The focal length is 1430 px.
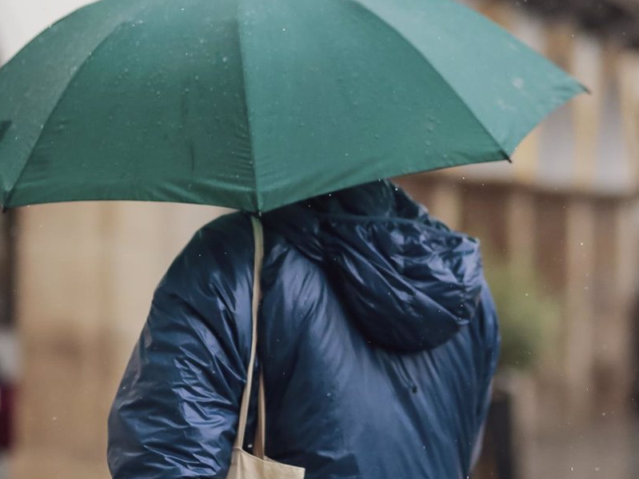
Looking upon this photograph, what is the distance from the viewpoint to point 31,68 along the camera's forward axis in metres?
2.93

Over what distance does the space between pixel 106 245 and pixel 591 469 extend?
6508 mm

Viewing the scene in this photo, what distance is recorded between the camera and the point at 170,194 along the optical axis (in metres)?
2.51

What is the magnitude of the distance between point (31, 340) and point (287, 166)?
293 inches

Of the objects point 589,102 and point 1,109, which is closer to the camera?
point 1,109

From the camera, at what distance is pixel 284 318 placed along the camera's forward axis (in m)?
2.47

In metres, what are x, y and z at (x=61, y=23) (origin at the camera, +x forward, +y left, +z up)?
(3.02, 0.54, 0.45)

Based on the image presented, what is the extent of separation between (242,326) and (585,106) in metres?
16.8

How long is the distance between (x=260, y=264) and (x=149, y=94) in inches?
15.6

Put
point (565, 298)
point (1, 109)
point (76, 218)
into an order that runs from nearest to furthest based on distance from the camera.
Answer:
point (1, 109), point (76, 218), point (565, 298)

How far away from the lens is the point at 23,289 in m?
9.68

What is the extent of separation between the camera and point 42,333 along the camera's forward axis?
379 inches

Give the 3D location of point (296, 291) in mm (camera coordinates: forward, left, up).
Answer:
(2492, 40, -90)

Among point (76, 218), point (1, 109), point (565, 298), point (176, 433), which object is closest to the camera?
point (176, 433)

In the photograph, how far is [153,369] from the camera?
93.8 inches

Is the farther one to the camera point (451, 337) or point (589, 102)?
point (589, 102)

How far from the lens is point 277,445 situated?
8.17 feet

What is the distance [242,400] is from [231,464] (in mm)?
110

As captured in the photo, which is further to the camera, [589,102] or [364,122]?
[589,102]

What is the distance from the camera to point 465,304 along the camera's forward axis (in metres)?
2.60

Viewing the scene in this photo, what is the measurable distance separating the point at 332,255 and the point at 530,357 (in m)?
6.31

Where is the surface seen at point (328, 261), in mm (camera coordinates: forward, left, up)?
(2557, -16, -39)

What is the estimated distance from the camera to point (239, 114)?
2.53 m
